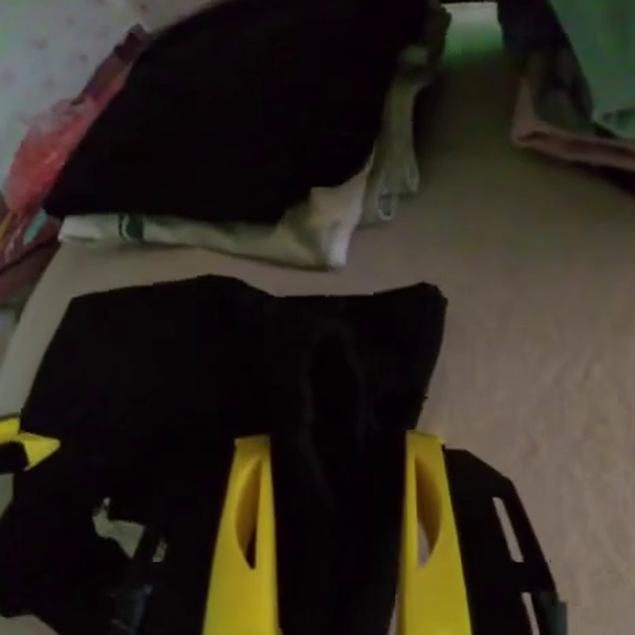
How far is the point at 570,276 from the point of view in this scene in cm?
24.0

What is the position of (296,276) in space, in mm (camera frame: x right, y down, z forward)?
(-18, -36, 343)

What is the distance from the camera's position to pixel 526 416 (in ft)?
0.680

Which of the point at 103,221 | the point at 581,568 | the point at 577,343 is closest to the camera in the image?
the point at 581,568

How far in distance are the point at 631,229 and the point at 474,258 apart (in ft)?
0.411

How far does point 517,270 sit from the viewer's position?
260mm

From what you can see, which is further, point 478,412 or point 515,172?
point 515,172

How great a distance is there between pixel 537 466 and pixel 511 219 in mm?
188

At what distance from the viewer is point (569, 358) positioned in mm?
213

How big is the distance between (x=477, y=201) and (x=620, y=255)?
0.390 feet

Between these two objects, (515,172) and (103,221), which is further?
(103,221)

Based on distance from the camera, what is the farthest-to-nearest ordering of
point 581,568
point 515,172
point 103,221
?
point 103,221 → point 515,172 → point 581,568

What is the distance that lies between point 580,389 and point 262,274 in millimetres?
275

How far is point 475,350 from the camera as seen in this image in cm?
24.3

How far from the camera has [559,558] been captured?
0.511 feet

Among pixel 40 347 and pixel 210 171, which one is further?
pixel 40 347

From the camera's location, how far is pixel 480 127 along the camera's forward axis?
0.349m

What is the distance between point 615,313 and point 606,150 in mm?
133

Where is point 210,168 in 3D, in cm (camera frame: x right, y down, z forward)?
(-10.2, -14.7, 36.9)

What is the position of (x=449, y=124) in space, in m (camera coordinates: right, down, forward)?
(0.125, -0.200, 0.366)

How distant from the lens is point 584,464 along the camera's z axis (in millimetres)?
177

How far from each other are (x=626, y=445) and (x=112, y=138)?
1.946 feet

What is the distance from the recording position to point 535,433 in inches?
7.87
